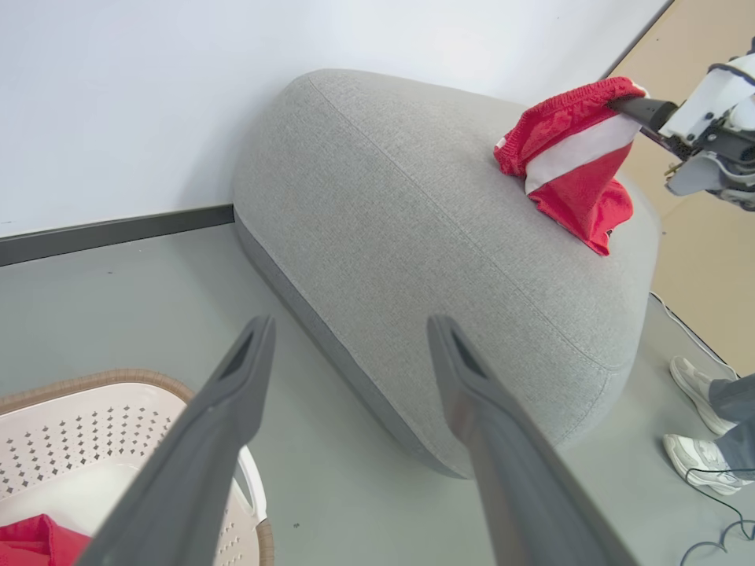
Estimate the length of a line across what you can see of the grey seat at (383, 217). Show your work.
Real size: about 52.5 cm
Opposite edges: (256, 124), (619, 391)
Size in pixels = sqrt((619 - 256)^2 + (391 - 124)^2) = 451 px
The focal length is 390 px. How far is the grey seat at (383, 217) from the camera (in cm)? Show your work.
Distance = focal length * real size / size in pixels = 390 * 52.5 / 451 = 45.4 cm
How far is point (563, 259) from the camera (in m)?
0.41
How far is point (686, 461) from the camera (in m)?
0.84
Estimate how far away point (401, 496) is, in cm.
52.8
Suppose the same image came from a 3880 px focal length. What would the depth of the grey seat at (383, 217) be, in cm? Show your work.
Distance = focal length * real size / size in pixels = 3880 * 52.5 / 451 = 451.7 cm
